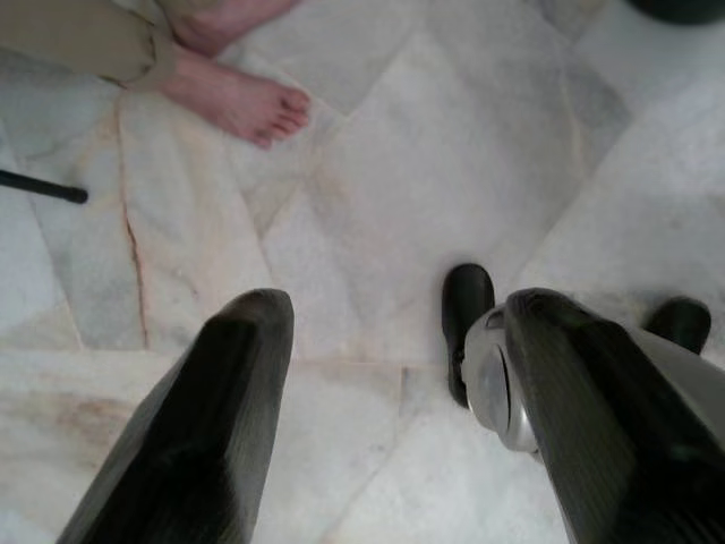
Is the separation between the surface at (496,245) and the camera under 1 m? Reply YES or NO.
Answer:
YES
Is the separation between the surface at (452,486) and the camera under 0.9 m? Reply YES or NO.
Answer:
YES
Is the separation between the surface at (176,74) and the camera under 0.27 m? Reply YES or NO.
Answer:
NO
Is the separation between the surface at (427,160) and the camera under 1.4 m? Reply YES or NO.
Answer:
YES
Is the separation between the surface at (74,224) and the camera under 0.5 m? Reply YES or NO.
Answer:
NO
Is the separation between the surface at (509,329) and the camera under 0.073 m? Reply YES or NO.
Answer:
NO
